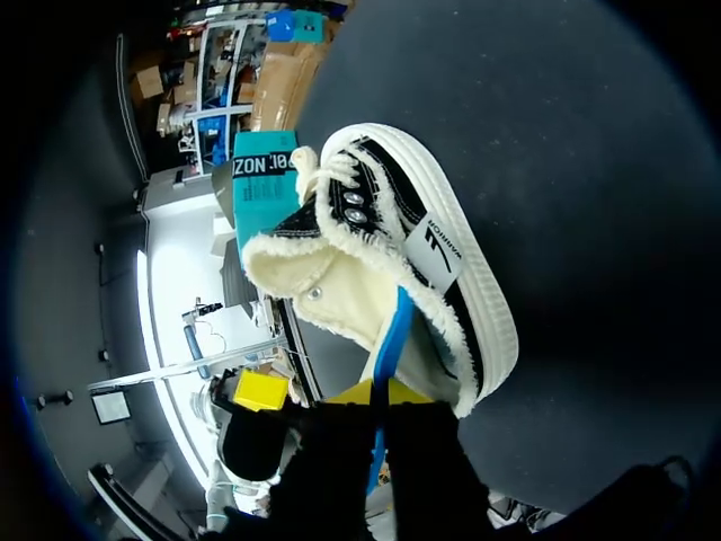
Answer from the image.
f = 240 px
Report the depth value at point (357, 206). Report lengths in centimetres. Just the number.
11.6
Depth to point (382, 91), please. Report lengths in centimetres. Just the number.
18.6
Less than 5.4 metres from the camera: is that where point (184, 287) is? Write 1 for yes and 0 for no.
1
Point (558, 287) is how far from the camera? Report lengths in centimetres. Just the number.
10.5
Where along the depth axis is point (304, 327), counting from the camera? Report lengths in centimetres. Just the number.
67.0
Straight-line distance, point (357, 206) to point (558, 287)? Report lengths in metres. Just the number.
0.120
